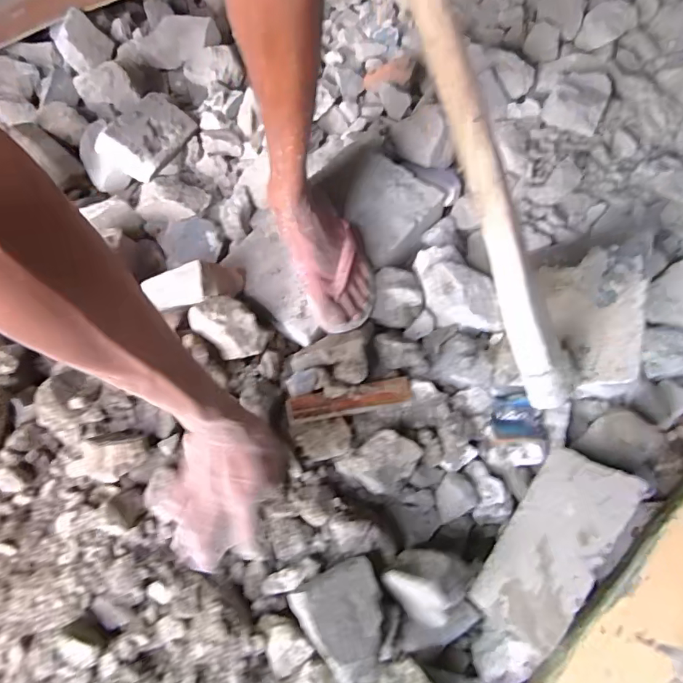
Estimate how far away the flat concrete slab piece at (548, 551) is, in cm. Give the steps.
Opposite edges: (609, 467), (513, 633)
Real size ≈ 22.2 cm
Size in pixels = √((609 − 513)² + (633 − 467)²) = 192 px
Focal length ≈ 460 px
Depth = focal length × real size ÷ size in pixels = 460 × 22.2 ÷ 192 = 53.2 cm
